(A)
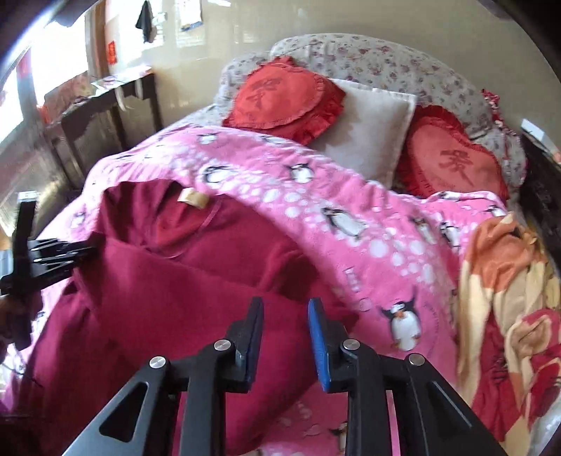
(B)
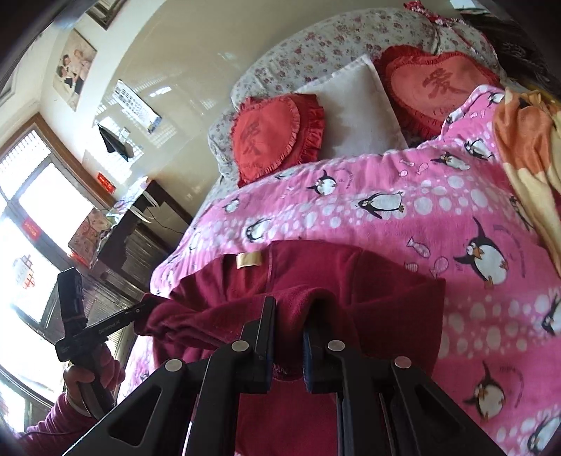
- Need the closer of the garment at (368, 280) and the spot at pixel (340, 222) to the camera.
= garment at (368, 280)
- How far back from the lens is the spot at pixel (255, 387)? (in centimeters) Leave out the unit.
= 6.3
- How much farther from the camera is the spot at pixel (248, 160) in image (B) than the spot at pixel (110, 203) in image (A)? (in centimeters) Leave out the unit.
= 42.6
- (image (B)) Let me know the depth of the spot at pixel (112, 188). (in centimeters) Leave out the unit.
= 175.3
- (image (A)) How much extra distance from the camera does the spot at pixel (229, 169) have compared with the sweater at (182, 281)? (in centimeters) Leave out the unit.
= 11.8
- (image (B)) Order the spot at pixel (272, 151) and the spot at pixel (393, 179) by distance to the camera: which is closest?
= spot at pixel (393, 179)
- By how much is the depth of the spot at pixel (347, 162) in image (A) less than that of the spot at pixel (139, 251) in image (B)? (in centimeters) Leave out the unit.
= 160.6
